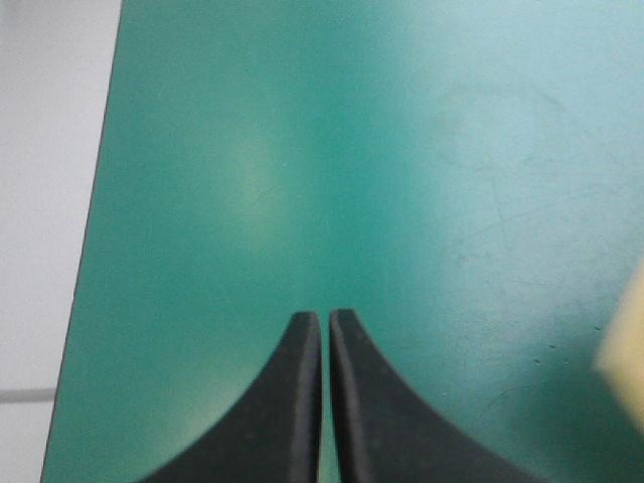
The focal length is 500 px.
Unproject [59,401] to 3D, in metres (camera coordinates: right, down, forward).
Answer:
(-0.199, 0.143, 0.388)

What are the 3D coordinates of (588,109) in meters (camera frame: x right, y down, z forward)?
(0.195, -0.078, 0.362)

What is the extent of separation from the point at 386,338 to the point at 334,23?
0.282 m

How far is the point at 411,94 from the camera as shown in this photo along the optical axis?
1.327 feet

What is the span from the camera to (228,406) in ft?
1.160

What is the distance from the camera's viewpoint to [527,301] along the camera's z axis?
32.7 centimetres

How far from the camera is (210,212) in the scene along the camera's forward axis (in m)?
0.414

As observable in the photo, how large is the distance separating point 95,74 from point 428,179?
35.6 centimetres

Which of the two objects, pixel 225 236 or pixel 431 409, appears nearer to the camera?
pixel 431 409

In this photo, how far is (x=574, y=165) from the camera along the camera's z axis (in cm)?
35.1

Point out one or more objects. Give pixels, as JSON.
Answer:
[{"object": "box", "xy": [625, 332]}]

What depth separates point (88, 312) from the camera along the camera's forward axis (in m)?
0.410

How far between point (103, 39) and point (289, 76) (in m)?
0.223

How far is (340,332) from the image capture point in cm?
10.2

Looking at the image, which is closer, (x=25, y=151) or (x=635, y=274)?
(x=635, y=274)

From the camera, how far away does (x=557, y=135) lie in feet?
1.185

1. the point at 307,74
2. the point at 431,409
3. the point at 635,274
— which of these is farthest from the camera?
the point at 307,74

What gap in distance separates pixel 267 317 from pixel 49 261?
21.2 centimetres
